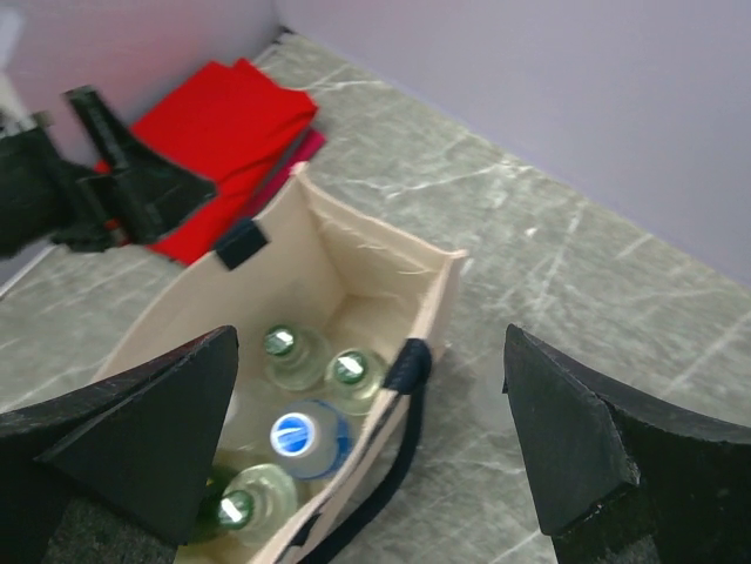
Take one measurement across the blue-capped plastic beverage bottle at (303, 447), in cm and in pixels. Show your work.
Real span ≈ 5.8 cm
Edges: (285, 469), (336, 410)
Apparent span = √((336 - 285)² + (469 - 410)²) = 78 px
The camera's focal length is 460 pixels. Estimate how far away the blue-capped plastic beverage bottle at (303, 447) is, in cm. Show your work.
Distance = focal length × real span / apparent span = 460 × 5.8 / 78 = 34.2 cm
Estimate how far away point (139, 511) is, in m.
0.091
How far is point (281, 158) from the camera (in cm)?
62.1
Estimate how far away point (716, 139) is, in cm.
44.9
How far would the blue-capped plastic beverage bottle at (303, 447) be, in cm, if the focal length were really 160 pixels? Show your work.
Distance = focal length × real span / apparent span = 160 × 5.8 / 78 = 11.9 cm
